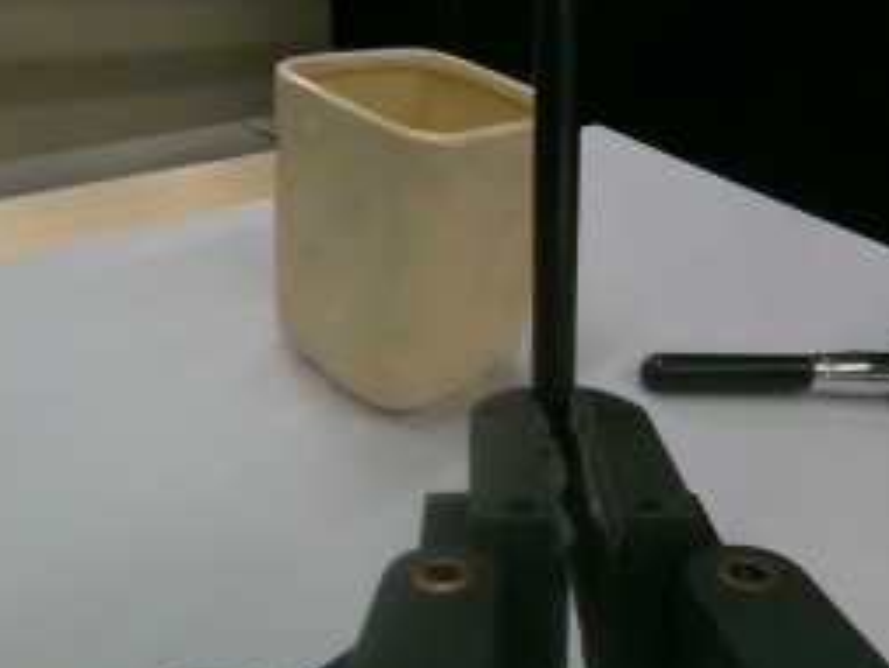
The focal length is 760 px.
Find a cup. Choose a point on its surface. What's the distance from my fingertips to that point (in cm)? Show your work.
Where the fingertips would meet: at (545, 456), depth ≈ 11.4 cm
Cup: at (407, 232), depth ≈ 23.5 cm
Forward = object depth - fingertip depth = 23.5 - 11.4 = 12.1 cm
Right of the fingertips ≈ -3.2 cm
Down from the fingertips ≈ -6.1 cm
Total distance = √(forward² + right² + down²) = √(12.1² + (-3.2)² + (-6.1)²) = 13.9 cm
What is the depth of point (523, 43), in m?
1.215
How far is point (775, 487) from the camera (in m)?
0.291
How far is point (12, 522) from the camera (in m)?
0.221
